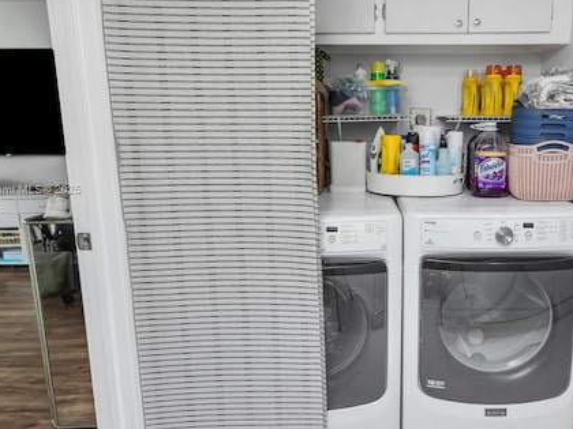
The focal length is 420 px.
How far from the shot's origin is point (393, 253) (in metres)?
1.39

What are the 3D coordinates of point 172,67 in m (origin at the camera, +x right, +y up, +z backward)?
(-0.32, 0.43, -1.23)

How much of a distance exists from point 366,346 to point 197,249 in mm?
674

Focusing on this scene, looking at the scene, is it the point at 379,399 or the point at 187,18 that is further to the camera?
the point at 379,399

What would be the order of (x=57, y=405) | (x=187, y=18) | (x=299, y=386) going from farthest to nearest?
(x=57, y=405), (x=299, y=386), (x=187, y=18)

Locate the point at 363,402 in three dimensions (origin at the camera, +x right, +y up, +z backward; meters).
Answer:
(0.28, -0.67, -1.51)

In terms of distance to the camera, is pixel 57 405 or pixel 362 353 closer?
pixel 362 353

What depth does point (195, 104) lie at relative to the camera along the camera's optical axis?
1.25m

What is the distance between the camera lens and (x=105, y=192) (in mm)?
1294

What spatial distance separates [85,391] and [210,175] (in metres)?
1.47

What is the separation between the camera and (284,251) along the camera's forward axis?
1.33m

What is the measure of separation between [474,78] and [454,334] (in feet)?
3.63

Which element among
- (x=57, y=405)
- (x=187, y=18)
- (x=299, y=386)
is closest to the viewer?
(x=187, y=18)

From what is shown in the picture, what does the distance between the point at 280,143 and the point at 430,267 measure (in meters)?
0.66

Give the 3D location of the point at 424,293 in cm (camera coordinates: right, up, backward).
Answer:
(49, -27, -141)

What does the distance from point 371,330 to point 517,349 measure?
55 centimetres

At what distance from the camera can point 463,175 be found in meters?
1.63

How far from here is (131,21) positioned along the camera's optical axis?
3.97 ft

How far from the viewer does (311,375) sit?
4.64ft

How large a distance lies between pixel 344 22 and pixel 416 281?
1046 mm

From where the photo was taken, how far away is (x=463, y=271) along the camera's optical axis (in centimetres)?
136

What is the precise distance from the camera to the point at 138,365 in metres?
1.46

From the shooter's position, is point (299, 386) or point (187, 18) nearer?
point (187, 18)
